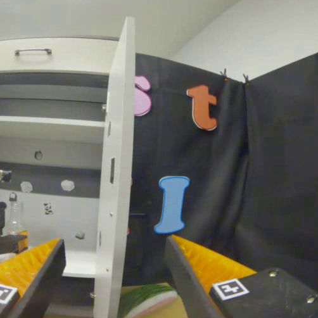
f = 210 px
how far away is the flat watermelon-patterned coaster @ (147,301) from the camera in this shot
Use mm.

Its depth is about 589 mm.

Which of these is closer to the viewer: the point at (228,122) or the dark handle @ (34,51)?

The dark handle @ (34,51) sits closer.

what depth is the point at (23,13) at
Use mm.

The point at (23,13) sits about 1197 mm away.

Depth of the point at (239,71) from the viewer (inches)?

It's about 53.8 in away.

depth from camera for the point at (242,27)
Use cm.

Depth: 134.7 cm.

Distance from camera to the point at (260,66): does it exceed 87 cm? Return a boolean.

true

